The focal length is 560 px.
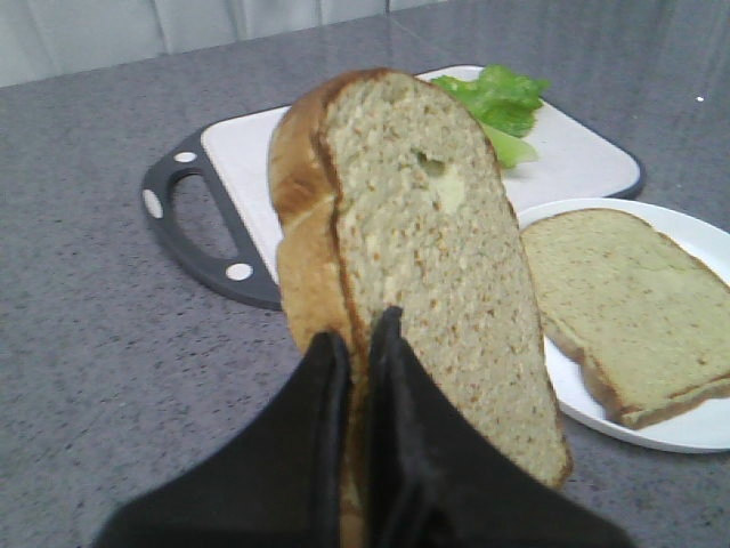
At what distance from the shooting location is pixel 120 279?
36.6 centimetres

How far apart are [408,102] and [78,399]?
250mm

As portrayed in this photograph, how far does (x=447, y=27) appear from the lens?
0.68m

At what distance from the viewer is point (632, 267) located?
330mm

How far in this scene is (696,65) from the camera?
23.21 inches

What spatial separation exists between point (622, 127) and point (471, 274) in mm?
407

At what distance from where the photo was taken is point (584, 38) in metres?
0.65

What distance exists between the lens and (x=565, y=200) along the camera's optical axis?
0.38m

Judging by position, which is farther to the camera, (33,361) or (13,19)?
(13,19)

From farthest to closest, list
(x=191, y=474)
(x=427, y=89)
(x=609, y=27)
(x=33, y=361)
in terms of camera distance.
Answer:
(x=609, y=27)
(x=33, y=361)
(x=427, y=89)
(x=191, y=474)

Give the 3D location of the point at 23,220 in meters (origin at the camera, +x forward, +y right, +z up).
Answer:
(0.413, -0.251, 0.020)

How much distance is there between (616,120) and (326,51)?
317 mm

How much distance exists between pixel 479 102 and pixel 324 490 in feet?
1.48

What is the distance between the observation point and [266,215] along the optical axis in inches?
15.83

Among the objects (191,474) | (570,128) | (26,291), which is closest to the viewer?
(191,474)

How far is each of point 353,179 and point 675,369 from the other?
0.23 metres

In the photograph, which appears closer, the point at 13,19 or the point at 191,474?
the point at 191,474

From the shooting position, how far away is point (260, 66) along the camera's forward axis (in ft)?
1.99

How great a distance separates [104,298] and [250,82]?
30.6 cm

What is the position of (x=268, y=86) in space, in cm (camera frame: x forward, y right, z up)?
(57.3, -9.9, 16.6)

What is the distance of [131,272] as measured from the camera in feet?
1.22

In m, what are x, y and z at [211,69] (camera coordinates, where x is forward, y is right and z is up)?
(0.603, -0.166, 0.192)

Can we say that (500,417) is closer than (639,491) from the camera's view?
Yes
